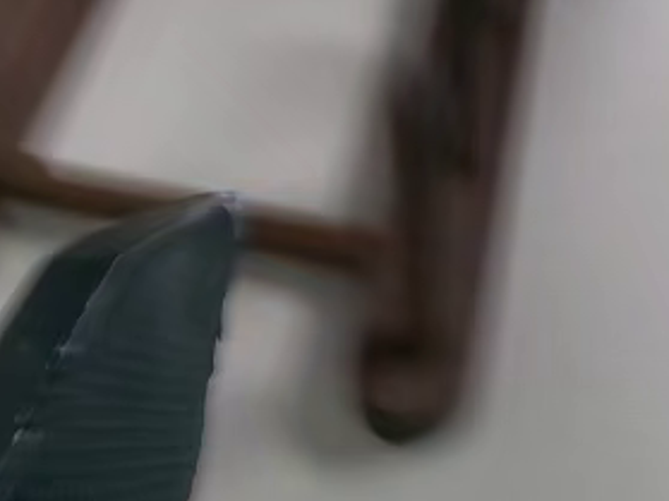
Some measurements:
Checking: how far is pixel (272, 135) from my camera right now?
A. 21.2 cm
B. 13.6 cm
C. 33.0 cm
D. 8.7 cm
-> A.
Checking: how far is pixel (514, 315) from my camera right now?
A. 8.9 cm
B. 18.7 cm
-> B.
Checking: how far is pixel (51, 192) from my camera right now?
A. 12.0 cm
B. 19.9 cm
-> B.
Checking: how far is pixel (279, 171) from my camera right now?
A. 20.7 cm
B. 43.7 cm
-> A.
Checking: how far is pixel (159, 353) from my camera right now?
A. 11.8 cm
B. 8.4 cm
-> B.
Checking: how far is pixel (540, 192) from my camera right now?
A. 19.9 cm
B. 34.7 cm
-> A.
